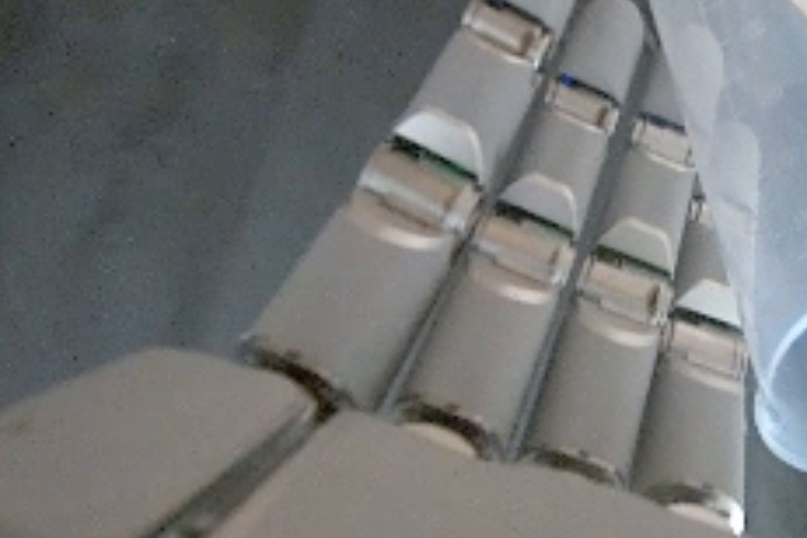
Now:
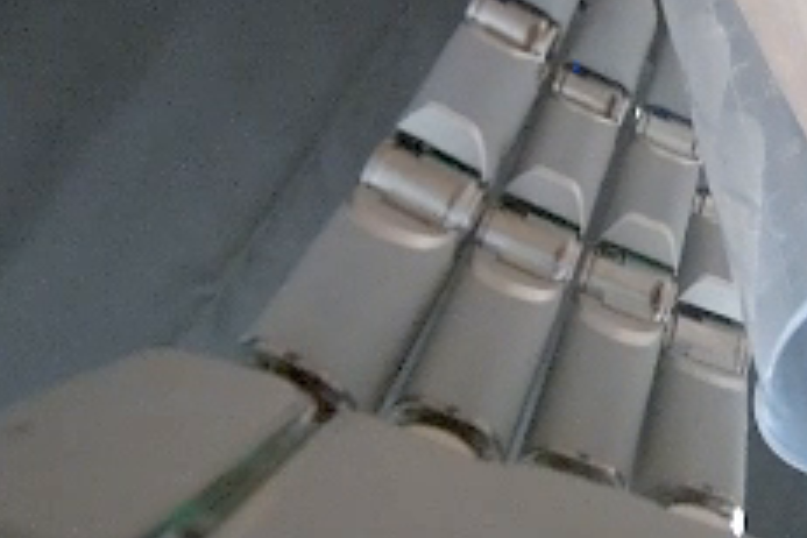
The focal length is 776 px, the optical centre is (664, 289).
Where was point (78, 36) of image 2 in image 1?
[186, 191]
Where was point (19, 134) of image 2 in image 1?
[162, 290]
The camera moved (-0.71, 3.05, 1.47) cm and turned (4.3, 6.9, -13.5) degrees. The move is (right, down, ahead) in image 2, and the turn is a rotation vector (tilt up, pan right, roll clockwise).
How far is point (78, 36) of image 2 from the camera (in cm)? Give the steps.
Match in image 1: (186, 191)
Lens distortion: small, but non-square pixels can throw off triangulation
Depth by eye ≈ 37.8 cm
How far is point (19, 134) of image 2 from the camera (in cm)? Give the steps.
Match in image 1: (162, 290)
Lens distortion: small, but non-square pixels can throw off triangulation
Depth by eye ≈ 37.7 cm
